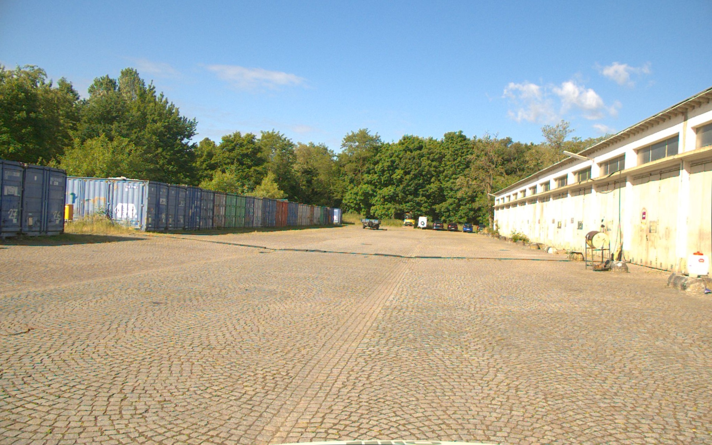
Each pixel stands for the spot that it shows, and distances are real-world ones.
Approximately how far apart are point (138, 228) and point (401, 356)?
27.1m

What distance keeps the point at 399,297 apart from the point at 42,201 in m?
16.6

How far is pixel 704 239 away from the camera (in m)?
19.3

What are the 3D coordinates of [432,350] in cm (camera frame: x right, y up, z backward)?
(82, -147, -700)

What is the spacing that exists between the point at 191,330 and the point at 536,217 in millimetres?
46310

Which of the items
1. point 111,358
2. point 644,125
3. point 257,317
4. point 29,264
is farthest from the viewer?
point 644,125

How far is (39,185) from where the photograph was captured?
2222 cm

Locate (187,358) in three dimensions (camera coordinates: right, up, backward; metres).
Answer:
(-1.76, -1.34, -6.04)

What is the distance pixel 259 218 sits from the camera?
52.4 metres

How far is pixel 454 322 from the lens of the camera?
30.3 ft

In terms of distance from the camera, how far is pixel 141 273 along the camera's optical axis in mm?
14069

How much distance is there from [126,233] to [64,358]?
2515cm

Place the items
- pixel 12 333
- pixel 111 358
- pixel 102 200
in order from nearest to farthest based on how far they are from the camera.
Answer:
1. pixel 111 358
2. pixel 12 333
3. pixel 102 200

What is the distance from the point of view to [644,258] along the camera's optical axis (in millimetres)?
24737

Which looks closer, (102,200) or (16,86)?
(102,200)

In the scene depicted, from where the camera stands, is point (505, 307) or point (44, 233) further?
point (44, 233)

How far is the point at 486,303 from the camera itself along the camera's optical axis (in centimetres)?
1149

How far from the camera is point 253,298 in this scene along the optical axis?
34.2ft

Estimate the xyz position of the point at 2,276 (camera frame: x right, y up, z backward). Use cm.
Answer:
(-702, -107, -1171)

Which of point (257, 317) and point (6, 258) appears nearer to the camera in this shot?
point (257, 317)

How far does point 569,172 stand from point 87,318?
35.4m

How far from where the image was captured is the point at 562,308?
11.1 meters

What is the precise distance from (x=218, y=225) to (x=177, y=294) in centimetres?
3255
